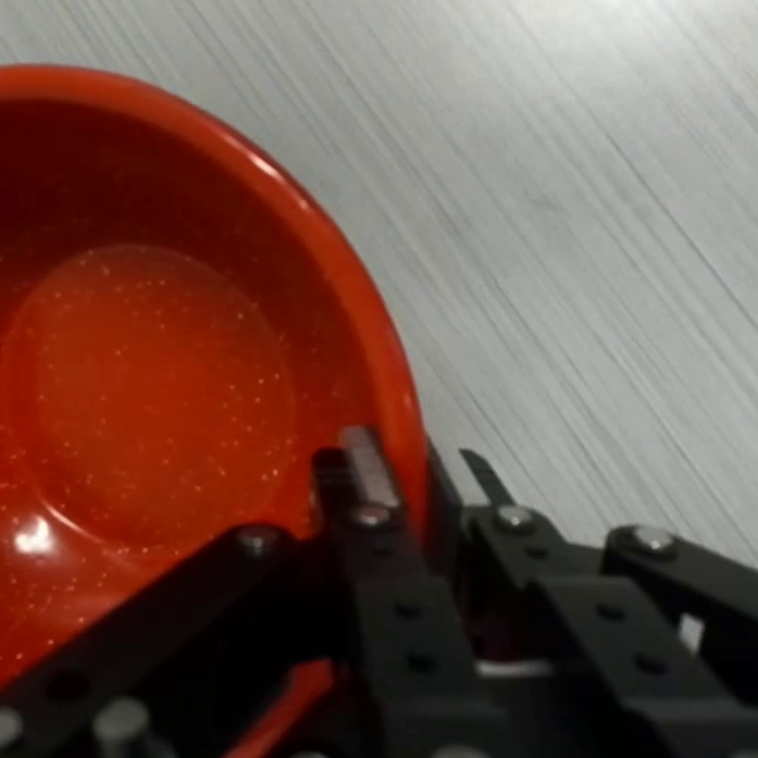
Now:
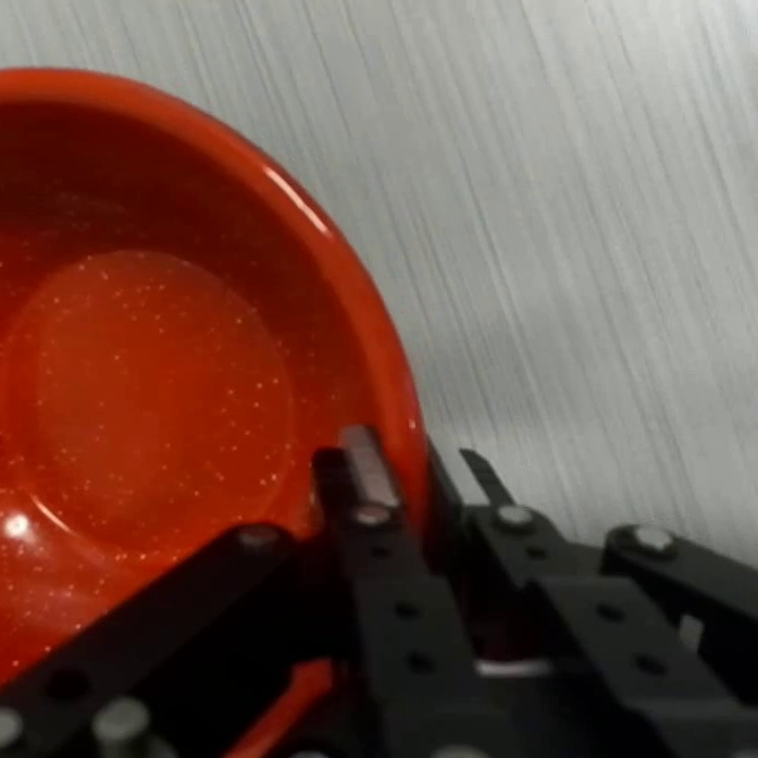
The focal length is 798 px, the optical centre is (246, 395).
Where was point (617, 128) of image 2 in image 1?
hidden
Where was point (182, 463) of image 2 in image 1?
moved
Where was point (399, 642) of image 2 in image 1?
on the gripper
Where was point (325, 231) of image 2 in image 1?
moved
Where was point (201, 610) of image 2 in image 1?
on the gripper
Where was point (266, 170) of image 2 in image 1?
moved
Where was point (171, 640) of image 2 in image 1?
on the gripper
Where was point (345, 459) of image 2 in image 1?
on the gripper
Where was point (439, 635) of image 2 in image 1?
on the gripper
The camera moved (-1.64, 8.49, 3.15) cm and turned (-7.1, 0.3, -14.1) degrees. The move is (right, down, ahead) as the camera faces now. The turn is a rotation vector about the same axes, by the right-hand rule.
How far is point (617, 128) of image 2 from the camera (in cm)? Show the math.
In image 1: hidden, so can't triangulate
Depth ≈ 17.7 cm
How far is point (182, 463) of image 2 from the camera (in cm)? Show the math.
In image 1: it moved, so can't triangulate
Depth ≈ 22.2 cm
